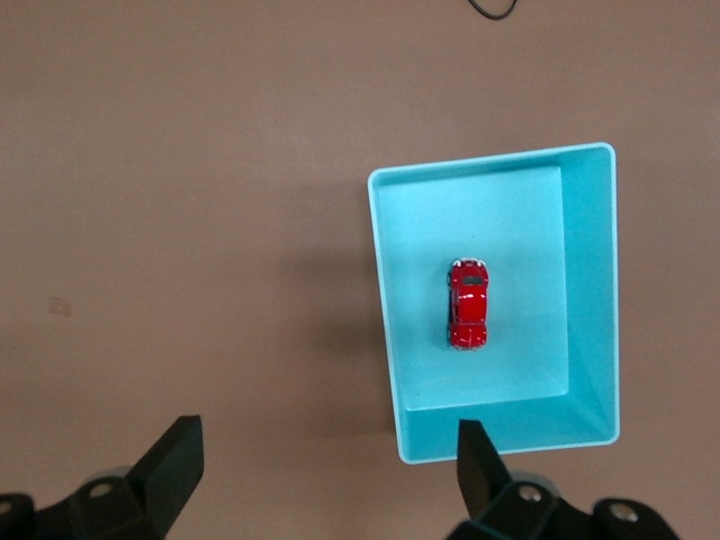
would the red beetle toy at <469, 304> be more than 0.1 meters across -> No
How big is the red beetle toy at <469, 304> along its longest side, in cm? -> ~10.9 centimeters
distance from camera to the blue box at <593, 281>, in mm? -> ~481 millimeters
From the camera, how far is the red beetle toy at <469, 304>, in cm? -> ~51.4 centimeters
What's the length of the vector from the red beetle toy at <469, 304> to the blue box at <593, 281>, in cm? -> ~13.7 centimeters
